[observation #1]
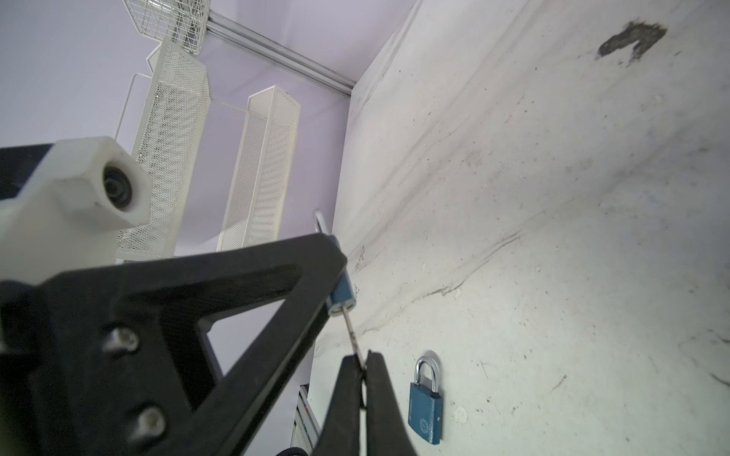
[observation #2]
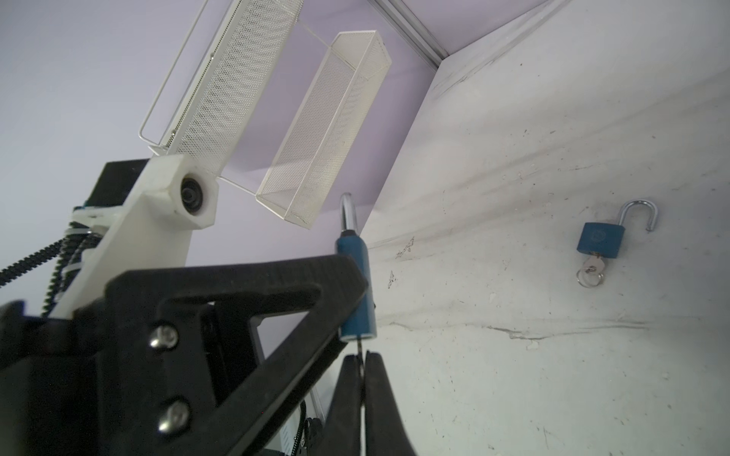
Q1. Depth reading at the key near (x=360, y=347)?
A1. The camera is 9 cm from the key near (x=360, y=347).

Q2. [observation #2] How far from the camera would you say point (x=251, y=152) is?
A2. 50 cm.

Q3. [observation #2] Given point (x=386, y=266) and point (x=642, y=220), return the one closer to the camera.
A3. Point (x=642, y=220) is nearer the lens.

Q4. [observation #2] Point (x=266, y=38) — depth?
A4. Looks like 40 cm.

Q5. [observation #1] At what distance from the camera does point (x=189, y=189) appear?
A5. The depth is 52 cm.

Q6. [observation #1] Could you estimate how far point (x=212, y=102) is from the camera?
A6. Around 55 cm.

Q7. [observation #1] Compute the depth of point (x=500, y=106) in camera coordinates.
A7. Somewhere near 24 cm.

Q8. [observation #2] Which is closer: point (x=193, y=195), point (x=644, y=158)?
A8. Point (x=193, y=195), it seems.

